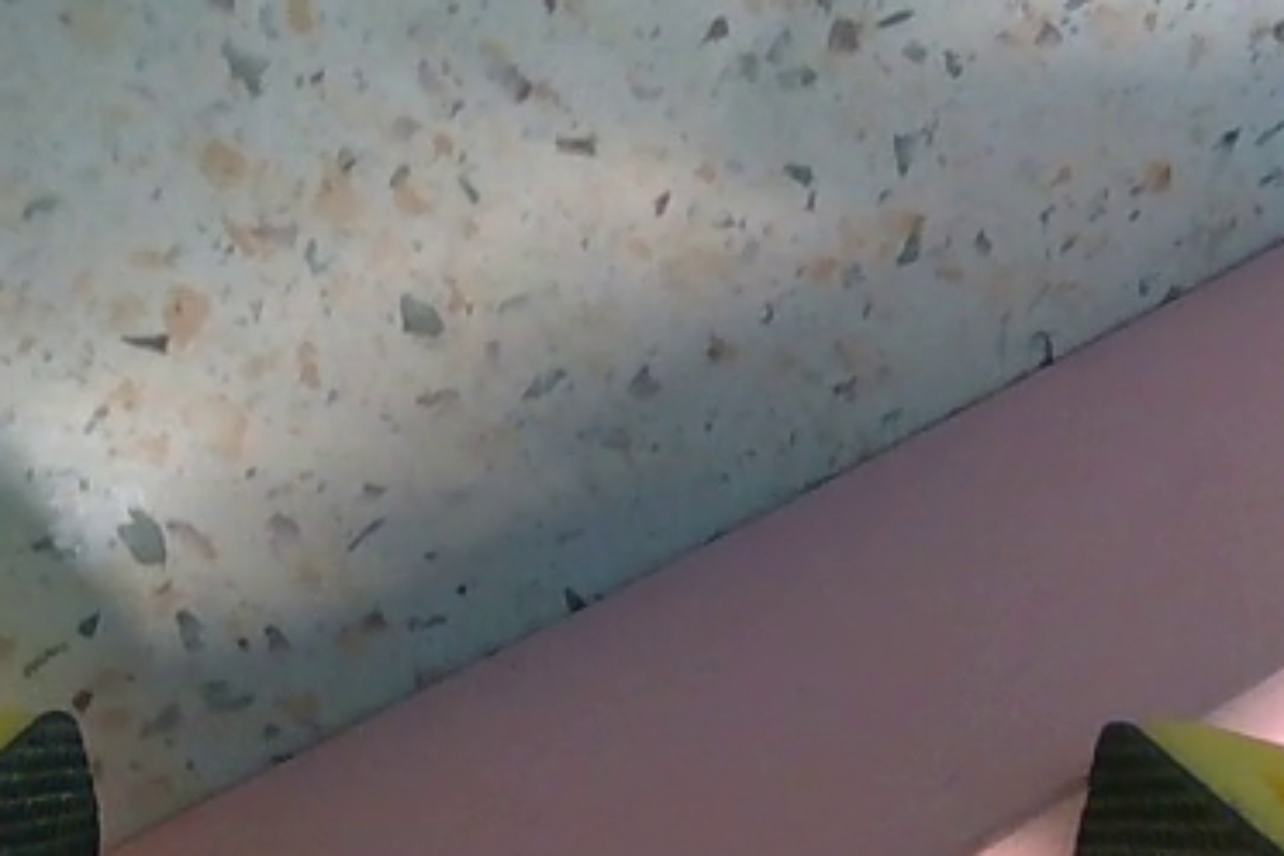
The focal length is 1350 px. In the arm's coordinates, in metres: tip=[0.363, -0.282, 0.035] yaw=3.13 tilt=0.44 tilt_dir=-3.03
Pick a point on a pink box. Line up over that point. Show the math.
Pink box: pixel (840, 819)
Going straight down, the gripper lands at: (458, 590)
Offset right in the image ≈ 0.017 m
Offset up in the image ≈ -0.003 m
Image right, in the arm's axes = (cos(yaw), sin(yaw)) = (cos(3.13), sin(3.13)) = (-1.000, 0.012)
Image up, in the arm's axes = (-sin(yaw), cos(yaw)) = (-0.012, -1.000)
Move = offset right × image right + offset up × image up = 0.017 × (-1.000, 0.012) + (-0.003) × (-0.012, -1.000) = (-0.017, 0.003) m
Target = tip + move = (0.363, -0.282) + (-0.017, 0.003) = (0.346, -0.279) m
Distance to move = √((-0.017)² + 0.003²) = 0.017 m
Lined up before moving (within 0.02 m)? 0.017 < 0.02, so yes
